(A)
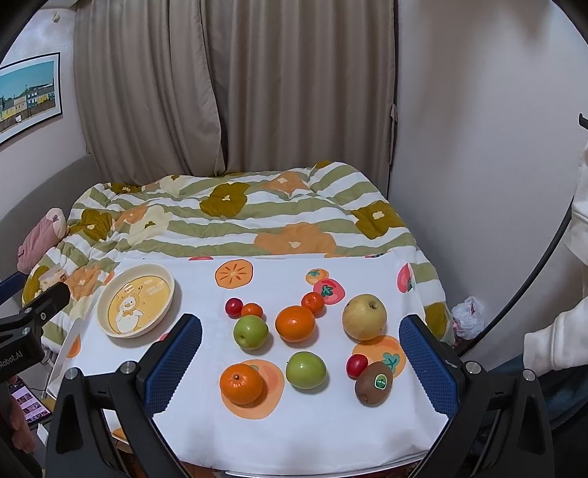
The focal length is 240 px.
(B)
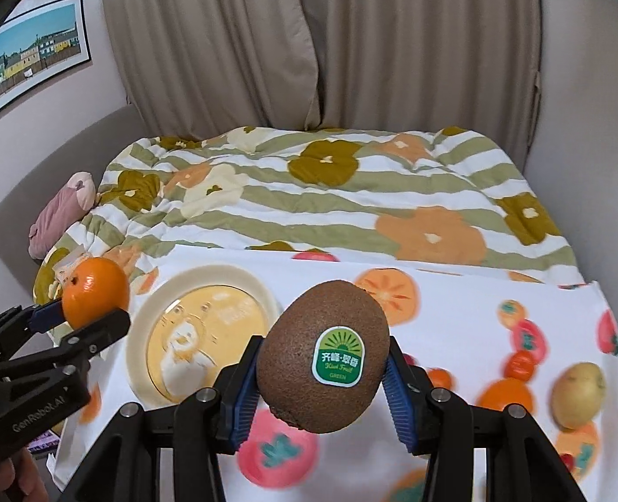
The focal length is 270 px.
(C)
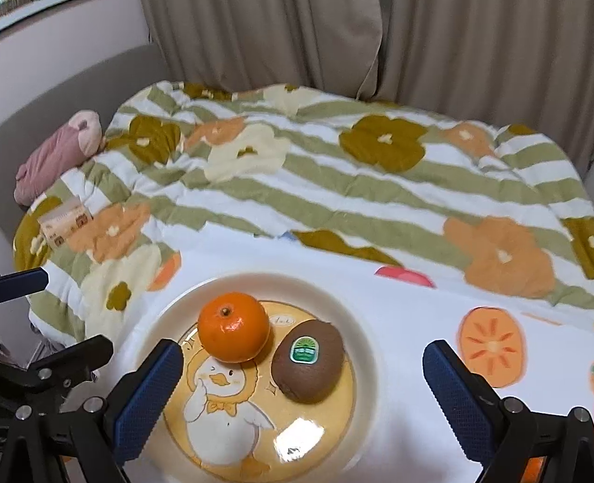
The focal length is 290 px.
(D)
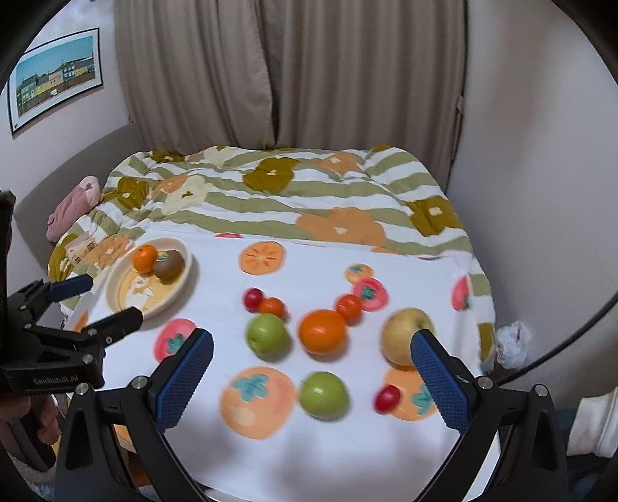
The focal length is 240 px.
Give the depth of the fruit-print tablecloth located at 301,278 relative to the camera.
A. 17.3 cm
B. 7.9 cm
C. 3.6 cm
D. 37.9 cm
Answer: D.
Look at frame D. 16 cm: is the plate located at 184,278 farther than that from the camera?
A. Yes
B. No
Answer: A.
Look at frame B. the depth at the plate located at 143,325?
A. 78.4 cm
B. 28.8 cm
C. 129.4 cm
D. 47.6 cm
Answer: B.
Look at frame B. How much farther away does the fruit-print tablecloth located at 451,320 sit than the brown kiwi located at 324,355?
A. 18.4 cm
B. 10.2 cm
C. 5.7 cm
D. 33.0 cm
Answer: A.
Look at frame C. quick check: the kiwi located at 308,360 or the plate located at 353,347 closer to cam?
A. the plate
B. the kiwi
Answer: B.
